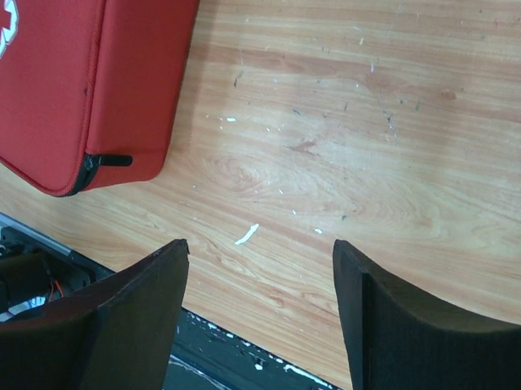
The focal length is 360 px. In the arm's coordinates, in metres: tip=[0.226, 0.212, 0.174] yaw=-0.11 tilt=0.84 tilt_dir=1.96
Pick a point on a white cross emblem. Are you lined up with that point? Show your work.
White cross emblem: at (7, 20)
Spot straight below the gripper: (359, 198)
Offset right in the image ≈ -0.267 m
Offset up in the image ≈ 0.141 m
Image right, in the arm's axes = (cos(yaw), sin(yaw)) = (cos(-0.11), sin(-0.11)) = (0.994, -0.110)
Image up, in the arm's axes = (-sin(yaw), cos(yaw)) = (0.110, 0.994)
Move = offset right × image right + offset up × image up = -0.267 × (0.994, -0.110) + 0.141 × (0.110, 0.994) = (-0.250, 0.170) m
Target = tip + move = (0.226, 0.212) + (-0.250, 0.170) = (-0.024, 0.382) m
Length of the move = √((-0.250)² + 0.170²) = 0.302 m
Lined up (within 0.02 m)? 0.302 ≥ 0.02, so no
